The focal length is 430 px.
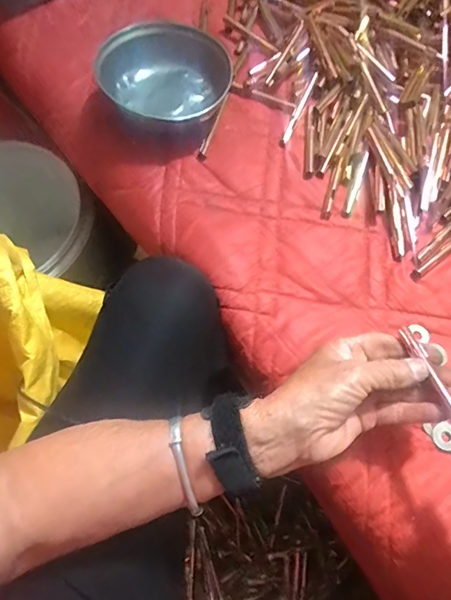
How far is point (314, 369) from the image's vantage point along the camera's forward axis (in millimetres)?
309

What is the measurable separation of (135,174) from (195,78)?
14.4cm

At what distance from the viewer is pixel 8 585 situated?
30.7 cm

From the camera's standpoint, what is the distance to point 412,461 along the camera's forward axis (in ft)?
1.16

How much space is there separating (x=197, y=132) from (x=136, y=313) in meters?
0.21

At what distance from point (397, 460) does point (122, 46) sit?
0.50m

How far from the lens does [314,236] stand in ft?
1.44

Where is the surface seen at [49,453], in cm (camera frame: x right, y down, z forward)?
(-12.5, 11.0, 30.5)

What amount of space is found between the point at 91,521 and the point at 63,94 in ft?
1.55

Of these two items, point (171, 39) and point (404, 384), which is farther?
point (171, 39)

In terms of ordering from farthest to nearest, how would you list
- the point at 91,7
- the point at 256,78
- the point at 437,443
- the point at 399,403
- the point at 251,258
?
the point at 91,7 → the point at 256,78 → the point at 251,258 → the point at 437,443 → the point at 399,403

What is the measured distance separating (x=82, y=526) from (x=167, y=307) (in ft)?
0.58

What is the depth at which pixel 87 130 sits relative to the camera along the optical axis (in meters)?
0.49

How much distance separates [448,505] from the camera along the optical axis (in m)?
0.34

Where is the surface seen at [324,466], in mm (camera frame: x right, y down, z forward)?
(84, 142, 365)

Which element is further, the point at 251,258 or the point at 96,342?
the point at 251,258

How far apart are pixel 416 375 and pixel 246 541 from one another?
438 millimetres

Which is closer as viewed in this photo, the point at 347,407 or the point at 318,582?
the point at 347,407

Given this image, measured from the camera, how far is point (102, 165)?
46.8cm

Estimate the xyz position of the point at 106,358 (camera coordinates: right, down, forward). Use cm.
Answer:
(-10.5, 5.2, 37.8)

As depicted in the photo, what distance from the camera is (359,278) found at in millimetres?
420

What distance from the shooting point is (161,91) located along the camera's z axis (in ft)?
1.64

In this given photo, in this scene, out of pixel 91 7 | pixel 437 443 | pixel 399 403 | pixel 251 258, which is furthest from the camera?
pixel 91 7
